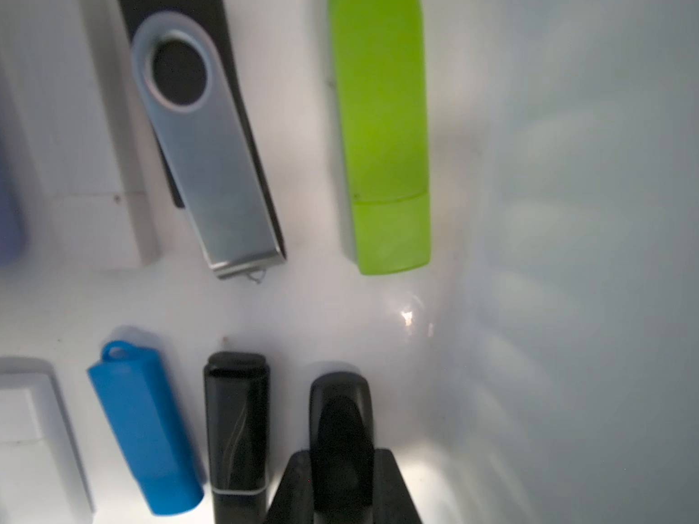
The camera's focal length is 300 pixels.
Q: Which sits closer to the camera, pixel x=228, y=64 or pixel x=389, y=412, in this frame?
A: pixel x=228, y=64
